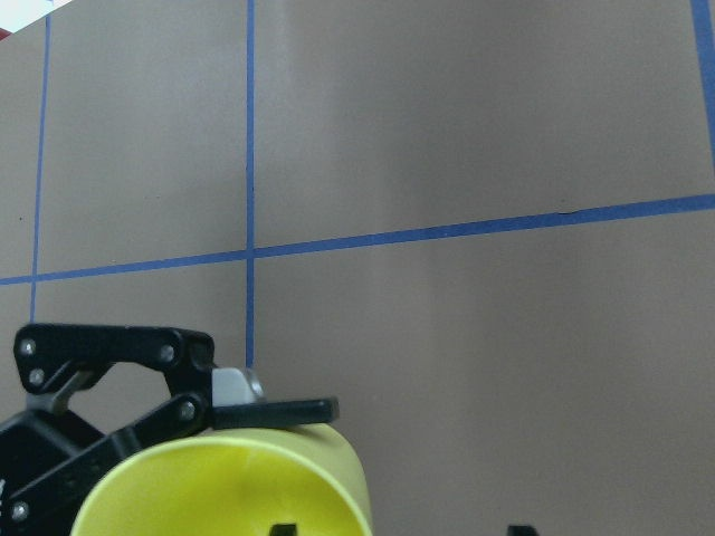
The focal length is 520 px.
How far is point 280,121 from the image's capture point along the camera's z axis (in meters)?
0.523

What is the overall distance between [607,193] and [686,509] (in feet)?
0.699

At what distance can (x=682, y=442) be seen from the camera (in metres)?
0.331

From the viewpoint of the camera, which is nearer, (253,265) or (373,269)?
(373,269)

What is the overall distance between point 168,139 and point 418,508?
481mm

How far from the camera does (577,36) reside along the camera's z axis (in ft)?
1.263

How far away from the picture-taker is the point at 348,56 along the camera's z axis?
0.488 m

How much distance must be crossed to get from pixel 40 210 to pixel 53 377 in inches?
25.04

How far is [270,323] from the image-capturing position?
509 mm

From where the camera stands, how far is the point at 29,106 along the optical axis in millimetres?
774

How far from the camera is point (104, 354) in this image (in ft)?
0.672

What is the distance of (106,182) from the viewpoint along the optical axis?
26.07 inches

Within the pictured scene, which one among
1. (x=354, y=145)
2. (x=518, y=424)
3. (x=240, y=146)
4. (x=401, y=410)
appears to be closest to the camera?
(x=518, y=424)

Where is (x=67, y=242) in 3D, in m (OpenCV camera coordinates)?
(-0.392, -0.031, 0.695)

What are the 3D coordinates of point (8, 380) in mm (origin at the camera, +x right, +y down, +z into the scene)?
(-510, 167, 749)

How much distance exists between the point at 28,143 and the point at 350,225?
58.7 centimetres

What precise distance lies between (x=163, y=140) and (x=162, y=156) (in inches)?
0.80

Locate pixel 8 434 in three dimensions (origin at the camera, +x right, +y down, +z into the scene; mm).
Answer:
(-138, 67, 202)

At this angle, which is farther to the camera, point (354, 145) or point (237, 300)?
point (237, 300)

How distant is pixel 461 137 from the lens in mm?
424

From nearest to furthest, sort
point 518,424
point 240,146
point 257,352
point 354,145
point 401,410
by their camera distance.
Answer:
point 518,424 < point 401,410 < point 354,145 < point 257,352 < point 240,146

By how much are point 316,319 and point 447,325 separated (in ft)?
0.422

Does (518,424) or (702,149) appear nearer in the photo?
(702,149)
